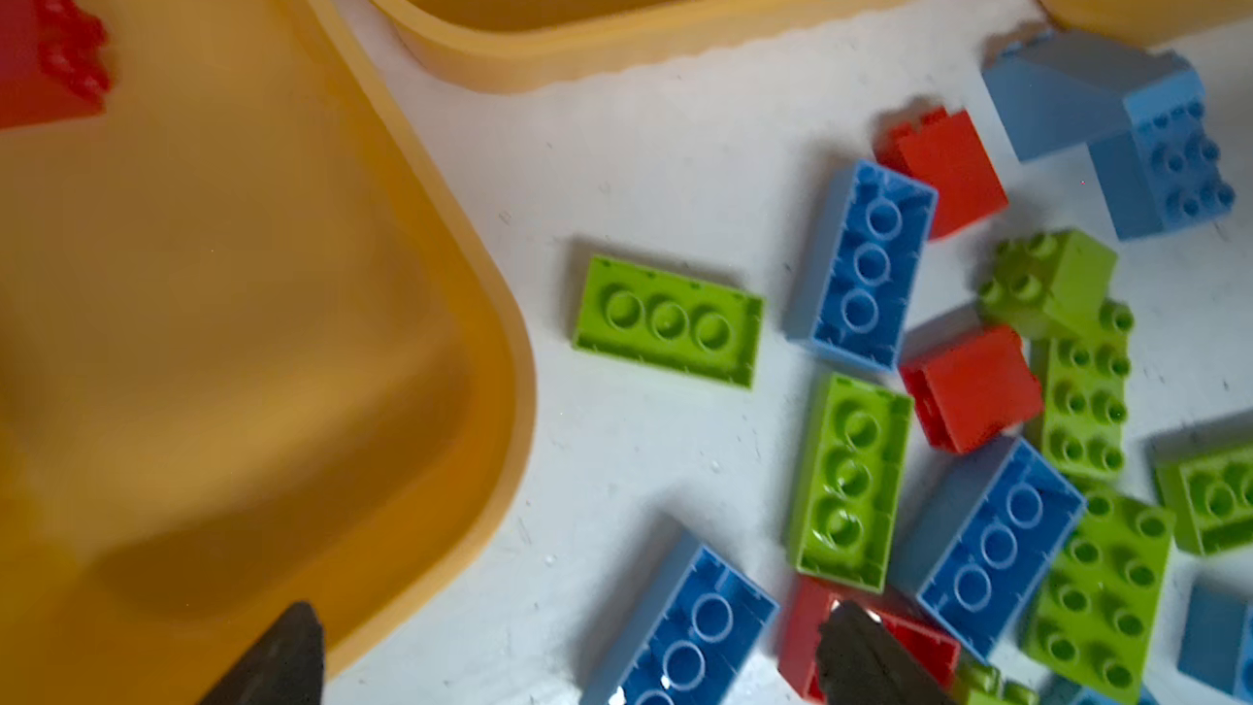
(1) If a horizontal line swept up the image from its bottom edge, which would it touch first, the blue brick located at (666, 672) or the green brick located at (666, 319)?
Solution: the blue brick
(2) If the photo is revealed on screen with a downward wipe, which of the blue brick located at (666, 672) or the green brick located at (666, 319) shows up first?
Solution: the green brick
